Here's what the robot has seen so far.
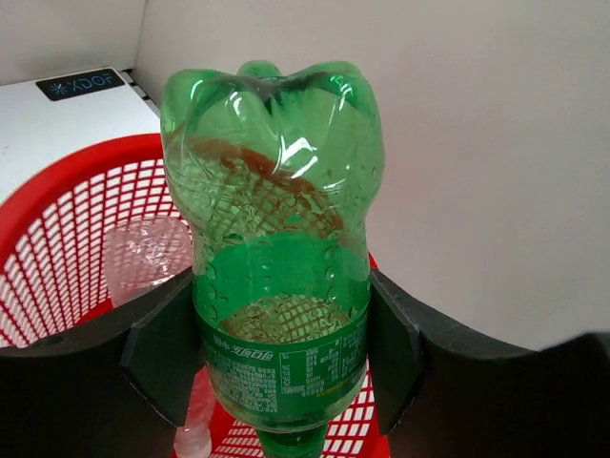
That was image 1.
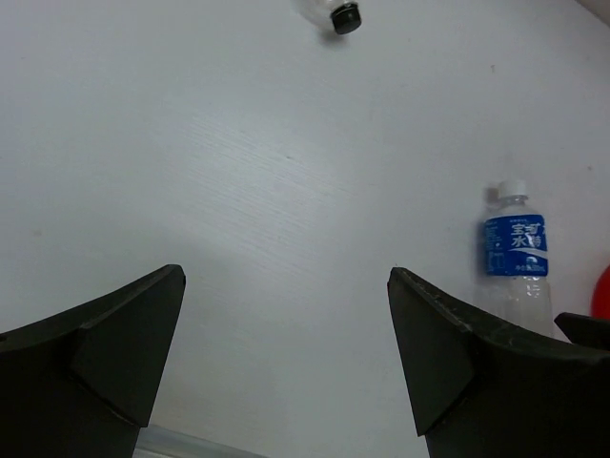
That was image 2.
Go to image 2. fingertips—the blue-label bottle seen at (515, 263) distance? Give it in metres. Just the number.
0.363
